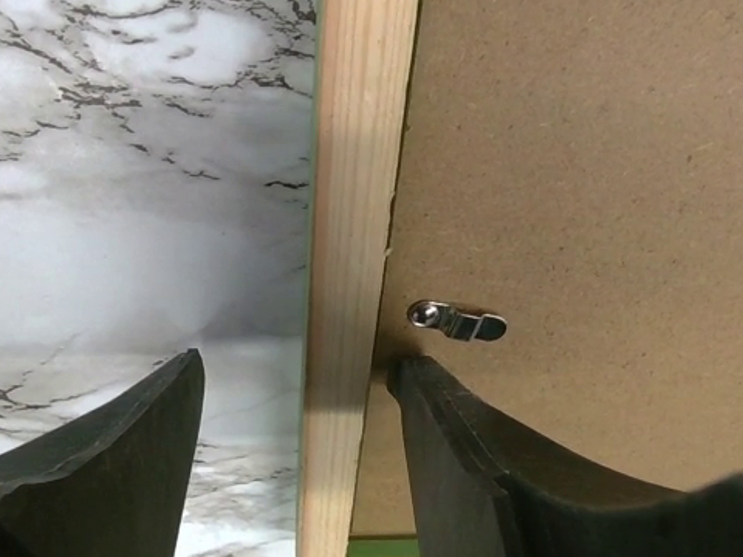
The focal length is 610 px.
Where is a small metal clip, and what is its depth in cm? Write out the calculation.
Position in the image: (463, 324)
Edge pixels: (407, 312), (506, 332)
Span in pixels = sqrt((506 - 407)^2 + (332 - 312)^2) = 101 px
Real span ≈ 2.6 cm
Depth = focal length * real span / span in pixels = 610 * 2.6 / 101 = 15.7 cm
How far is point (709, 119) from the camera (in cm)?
12.4
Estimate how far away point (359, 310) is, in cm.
13.9
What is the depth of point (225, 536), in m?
0.209
